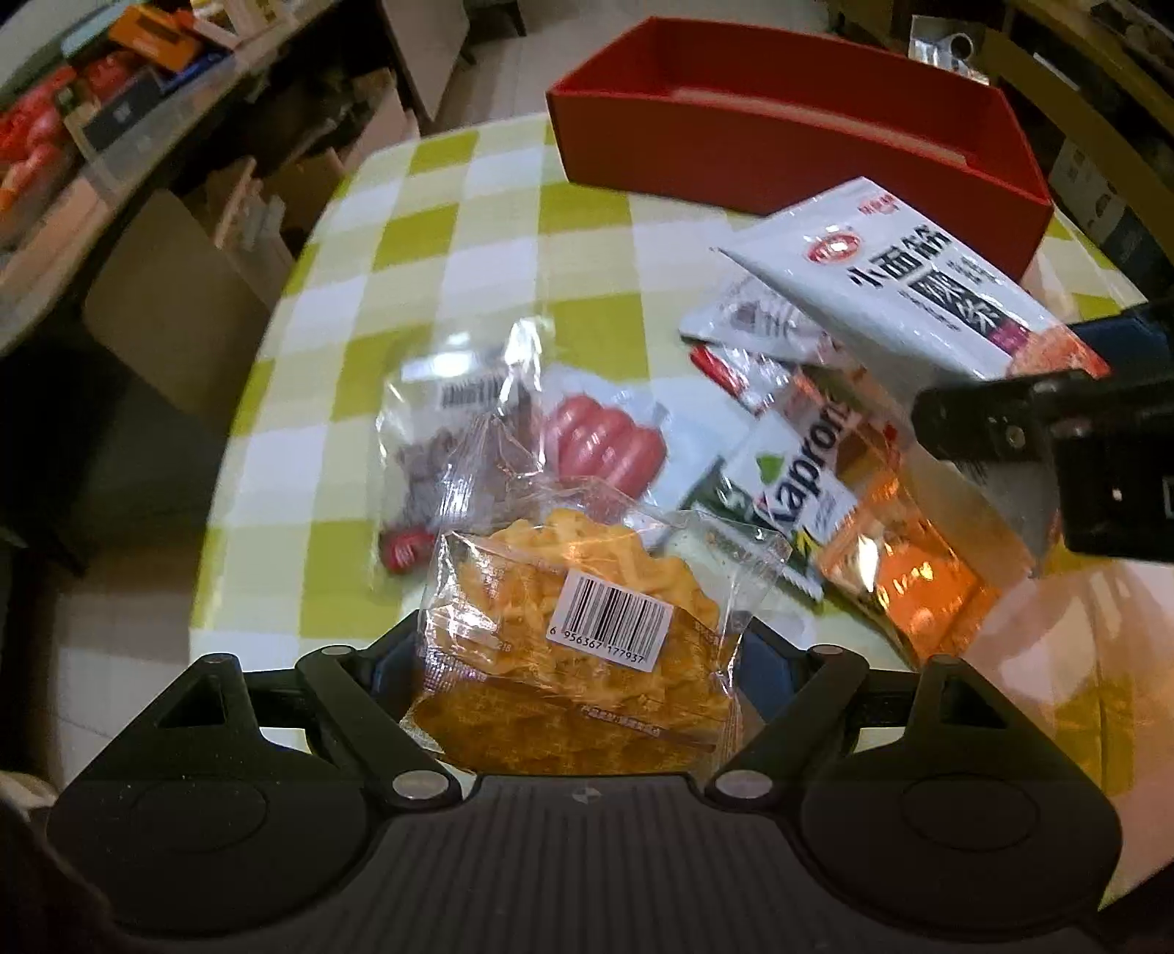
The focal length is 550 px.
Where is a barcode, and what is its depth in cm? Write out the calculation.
Location: (617, 624)
Endpoints: (558, 603), (663, 640)
Span in the image = √((663 - 558)² + (640 - 603)²) = 111 px
Actual span ≈ 2.6 cm
Distance from the camera = focal length · actual span / span in the image = 550 · 2.6 / 111 = 12.9 cm
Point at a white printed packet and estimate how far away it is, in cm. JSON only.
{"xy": [748, 316], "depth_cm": 22.3}
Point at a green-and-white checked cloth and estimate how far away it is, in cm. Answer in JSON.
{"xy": [462, 230], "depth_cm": 30.4}
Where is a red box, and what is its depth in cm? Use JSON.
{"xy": [756, 120], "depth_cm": 21.5}
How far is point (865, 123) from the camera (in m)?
0.31
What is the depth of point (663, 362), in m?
0.24
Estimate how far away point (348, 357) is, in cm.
27.4
